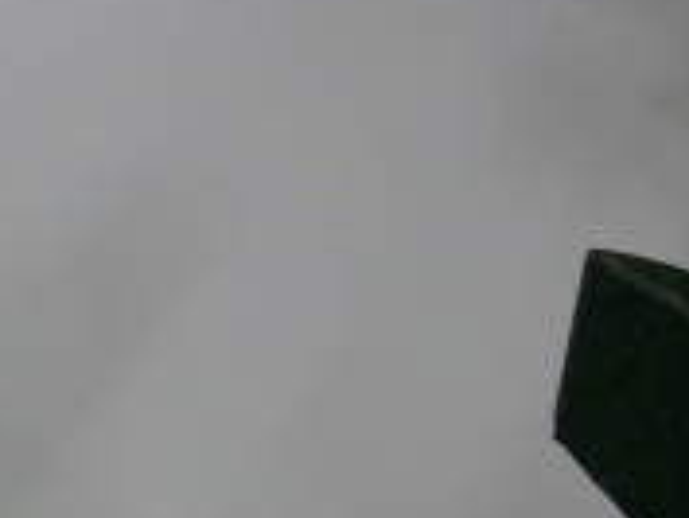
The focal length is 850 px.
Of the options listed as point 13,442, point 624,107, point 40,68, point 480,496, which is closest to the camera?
point 13,442

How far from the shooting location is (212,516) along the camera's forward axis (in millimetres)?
235

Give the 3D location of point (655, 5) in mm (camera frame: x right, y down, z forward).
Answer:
(120, -100, 372)

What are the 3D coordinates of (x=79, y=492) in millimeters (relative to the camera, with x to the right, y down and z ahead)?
(-75, 66, 228)

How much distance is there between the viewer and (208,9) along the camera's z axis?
1.041 ft

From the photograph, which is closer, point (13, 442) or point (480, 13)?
point (13, 442)

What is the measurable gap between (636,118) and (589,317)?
0.256 m

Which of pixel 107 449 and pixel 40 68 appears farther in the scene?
pixel 40 68

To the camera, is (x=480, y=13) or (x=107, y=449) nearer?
(x=107, y=449)

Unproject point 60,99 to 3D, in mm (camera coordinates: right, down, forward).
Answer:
(-99, -56, 285)

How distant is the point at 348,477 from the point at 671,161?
6.81 inches

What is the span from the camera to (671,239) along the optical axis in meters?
0.318

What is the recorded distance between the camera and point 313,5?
33.0cm

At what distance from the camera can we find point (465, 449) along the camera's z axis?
10.33 inches

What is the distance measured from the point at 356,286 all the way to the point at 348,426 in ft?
0.154

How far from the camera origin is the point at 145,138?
28.6 centimetres

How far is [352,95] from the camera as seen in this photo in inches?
12.36

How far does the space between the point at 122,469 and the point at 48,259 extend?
0.235 ft

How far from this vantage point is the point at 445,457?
26.0 centimetres

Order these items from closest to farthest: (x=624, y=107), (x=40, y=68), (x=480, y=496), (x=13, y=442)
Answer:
(x=13, y=442) → (x=480, y=496) → (x=40, y=68) → (x=624, y=107)

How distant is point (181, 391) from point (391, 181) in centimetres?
10.5

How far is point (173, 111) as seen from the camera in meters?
0.293

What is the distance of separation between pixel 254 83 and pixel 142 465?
0.143 m
